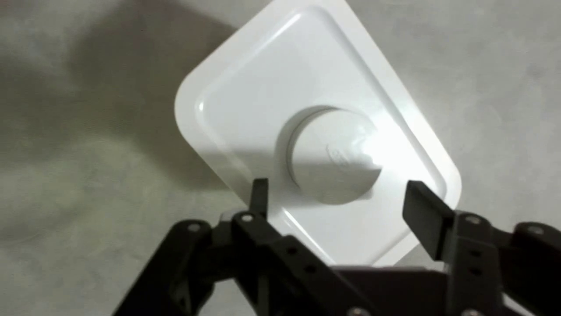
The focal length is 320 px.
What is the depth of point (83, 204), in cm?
31.0
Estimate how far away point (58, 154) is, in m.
0.30
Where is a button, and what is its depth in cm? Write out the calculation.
Location: (335, 154)
Endpoints: (325, 112), (342, 203)
Apparent size = sqrt((342 - 325)^2 + (203 - 112)^2) = 93 px
Real size ≈ 4.8 cm
Distance = focal length * real size / apparent size = 320 * 4.8 / 93 = 16.5 cm
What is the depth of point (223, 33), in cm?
29.8
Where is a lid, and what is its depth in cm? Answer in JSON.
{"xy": [246, 96], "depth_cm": 16.1}
